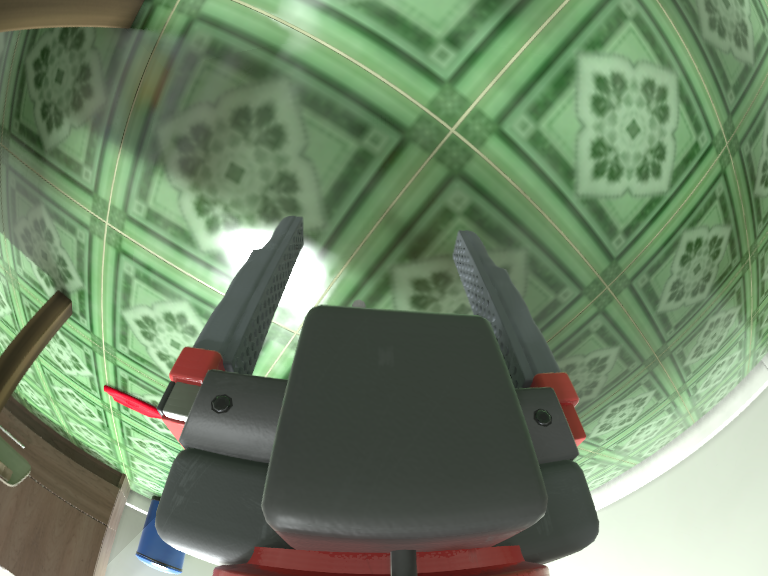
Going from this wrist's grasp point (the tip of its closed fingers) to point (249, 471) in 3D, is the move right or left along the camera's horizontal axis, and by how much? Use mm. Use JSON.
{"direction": "left", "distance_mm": 21}

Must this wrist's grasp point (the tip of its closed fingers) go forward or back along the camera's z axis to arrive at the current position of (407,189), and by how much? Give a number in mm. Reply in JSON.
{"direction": "forward", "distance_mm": 128}

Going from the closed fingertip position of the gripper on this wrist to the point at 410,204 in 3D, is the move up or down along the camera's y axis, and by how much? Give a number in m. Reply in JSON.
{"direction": "up", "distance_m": 0.054}

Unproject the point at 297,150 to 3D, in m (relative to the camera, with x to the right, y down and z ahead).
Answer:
(-0.080, -0.127, 0.270)

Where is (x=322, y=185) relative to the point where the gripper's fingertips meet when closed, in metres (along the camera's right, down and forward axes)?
(-0.057, -0.071, 0.124)

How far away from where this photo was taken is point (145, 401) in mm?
525

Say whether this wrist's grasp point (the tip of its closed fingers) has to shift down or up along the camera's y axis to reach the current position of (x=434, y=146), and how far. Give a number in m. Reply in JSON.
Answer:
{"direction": "up", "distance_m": 0.102}

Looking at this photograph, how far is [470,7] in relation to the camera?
0.19m

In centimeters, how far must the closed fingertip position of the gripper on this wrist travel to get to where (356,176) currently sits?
14.5

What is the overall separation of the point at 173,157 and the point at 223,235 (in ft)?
0.34

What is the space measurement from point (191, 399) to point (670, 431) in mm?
1356

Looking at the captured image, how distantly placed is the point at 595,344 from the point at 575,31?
0.43 m

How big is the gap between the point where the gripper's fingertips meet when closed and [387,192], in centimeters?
14.5

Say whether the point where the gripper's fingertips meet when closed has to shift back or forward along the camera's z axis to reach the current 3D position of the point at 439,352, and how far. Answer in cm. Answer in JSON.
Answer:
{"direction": "back", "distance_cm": 12.2}

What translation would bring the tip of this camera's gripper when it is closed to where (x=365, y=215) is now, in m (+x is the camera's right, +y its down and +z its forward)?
(-0.016, -0.044, 0.143)

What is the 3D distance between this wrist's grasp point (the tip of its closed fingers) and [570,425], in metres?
0.13

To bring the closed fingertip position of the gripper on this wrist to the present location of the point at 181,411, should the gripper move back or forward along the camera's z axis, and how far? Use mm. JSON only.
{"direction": "back", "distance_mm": 106}

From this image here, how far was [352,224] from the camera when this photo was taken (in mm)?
315

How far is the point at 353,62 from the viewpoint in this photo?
225 mm

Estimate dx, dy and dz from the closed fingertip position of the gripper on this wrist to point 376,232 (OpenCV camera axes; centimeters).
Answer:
(-0.6, -2.9, 15.4)
